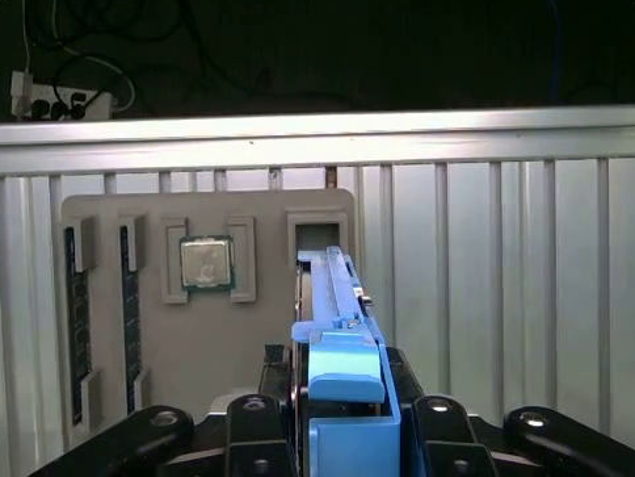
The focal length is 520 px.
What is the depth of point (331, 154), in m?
0.373
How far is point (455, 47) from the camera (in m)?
1.200
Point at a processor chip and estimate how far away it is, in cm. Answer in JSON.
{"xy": [207, 262], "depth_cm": 35.2}
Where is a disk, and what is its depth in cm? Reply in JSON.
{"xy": [336, 300], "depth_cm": 17.4}
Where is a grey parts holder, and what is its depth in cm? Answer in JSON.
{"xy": [214, 352], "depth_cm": 36.5}
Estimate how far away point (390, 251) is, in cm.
37.5
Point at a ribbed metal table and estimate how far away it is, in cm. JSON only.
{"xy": [517, 281], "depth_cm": 37.7}
